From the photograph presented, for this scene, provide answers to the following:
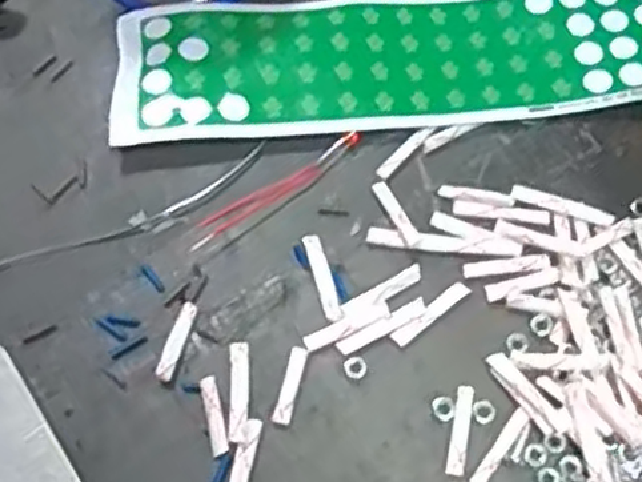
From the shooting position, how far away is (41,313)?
28.5 cm

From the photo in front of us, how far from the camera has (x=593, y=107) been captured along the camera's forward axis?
0.307 metres

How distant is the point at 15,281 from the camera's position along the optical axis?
0.949ft

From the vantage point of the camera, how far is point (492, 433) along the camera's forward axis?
0.263 meters

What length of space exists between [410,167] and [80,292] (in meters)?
0.117

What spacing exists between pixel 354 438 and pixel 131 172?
0.387ft

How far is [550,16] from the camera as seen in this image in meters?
0.325

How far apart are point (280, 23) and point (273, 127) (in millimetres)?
45

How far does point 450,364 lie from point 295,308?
0.052 meters

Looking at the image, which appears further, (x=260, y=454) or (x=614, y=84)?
(x=614, y=84)

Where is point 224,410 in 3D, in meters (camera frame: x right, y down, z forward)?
(-0.028, 0.050, 0.264)

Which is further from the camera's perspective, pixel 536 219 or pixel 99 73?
pixel 99 73

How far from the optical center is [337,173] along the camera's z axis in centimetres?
30.1

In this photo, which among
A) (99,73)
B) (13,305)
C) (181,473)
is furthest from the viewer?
(99,73)

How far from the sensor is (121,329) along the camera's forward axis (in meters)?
0.281

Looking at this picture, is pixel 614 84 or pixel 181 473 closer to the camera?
pixel 181 473

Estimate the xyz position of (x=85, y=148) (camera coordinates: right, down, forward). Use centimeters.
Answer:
(-8.0, -3.2, 30.6)

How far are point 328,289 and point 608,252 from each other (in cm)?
9.2

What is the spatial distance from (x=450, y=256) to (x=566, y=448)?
7.0cm

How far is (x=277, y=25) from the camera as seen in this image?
1.056ft

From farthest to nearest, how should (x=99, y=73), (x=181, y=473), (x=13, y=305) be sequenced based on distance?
(x=99, y=73) > (x=13, y=305) > (x=181, y=473)

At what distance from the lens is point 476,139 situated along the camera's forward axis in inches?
12.05

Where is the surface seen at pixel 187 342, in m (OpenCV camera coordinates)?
(-0.041, 0.031, 0.276)
